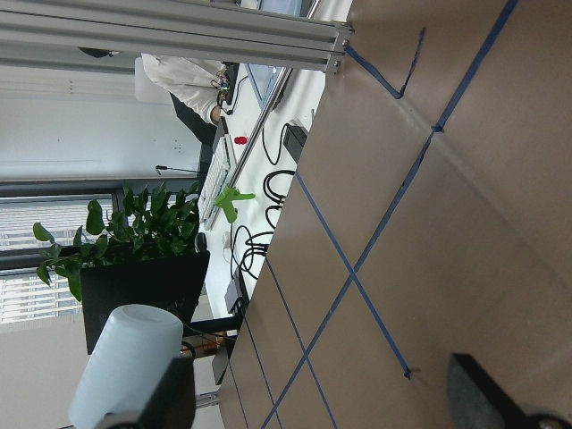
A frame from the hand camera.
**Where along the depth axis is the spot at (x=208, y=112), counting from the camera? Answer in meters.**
1.745

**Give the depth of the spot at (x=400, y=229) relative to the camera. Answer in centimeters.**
51.2

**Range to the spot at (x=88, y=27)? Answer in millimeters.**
445

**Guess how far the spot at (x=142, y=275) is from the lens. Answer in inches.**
41.7

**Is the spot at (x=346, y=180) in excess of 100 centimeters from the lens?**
No

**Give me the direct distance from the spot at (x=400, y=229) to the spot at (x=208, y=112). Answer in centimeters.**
139.4

